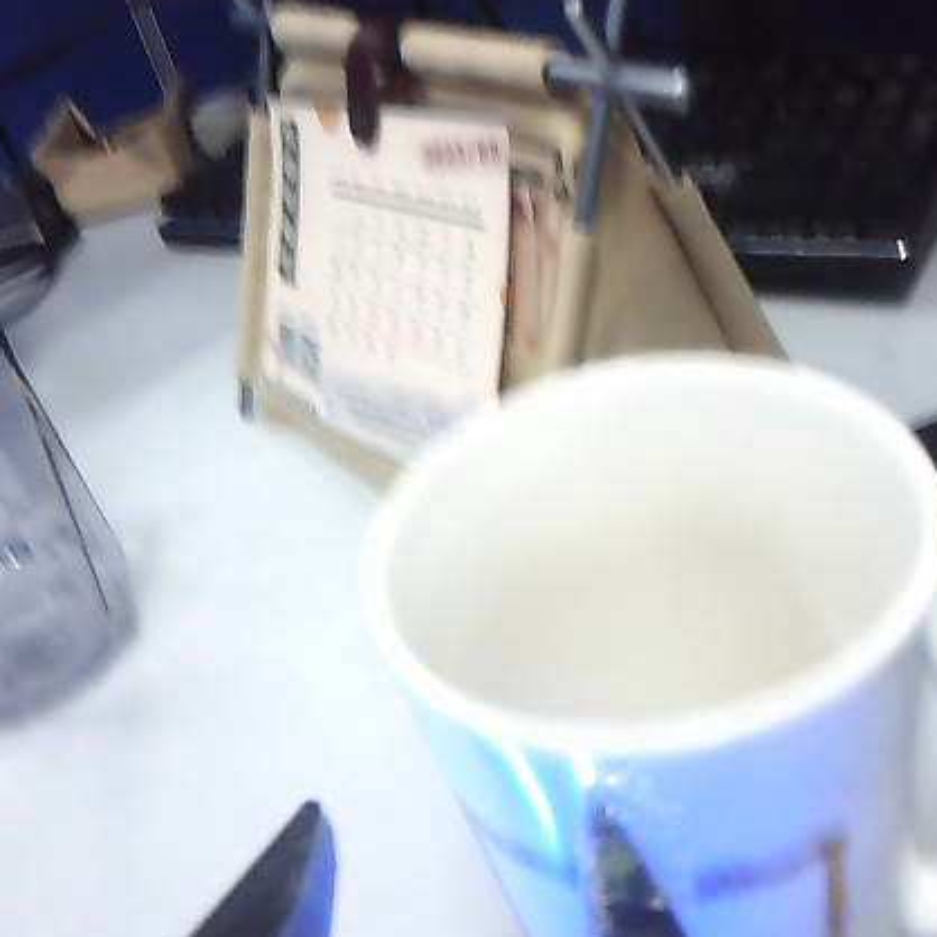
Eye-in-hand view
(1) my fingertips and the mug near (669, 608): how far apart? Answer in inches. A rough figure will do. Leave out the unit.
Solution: 4
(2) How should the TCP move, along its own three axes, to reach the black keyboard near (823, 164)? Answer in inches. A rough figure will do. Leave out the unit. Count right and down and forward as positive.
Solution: [4, 2, 14]
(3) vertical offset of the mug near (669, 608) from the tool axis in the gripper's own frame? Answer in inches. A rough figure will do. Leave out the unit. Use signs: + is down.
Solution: 2
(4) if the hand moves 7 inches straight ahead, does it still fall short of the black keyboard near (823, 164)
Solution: Yes.
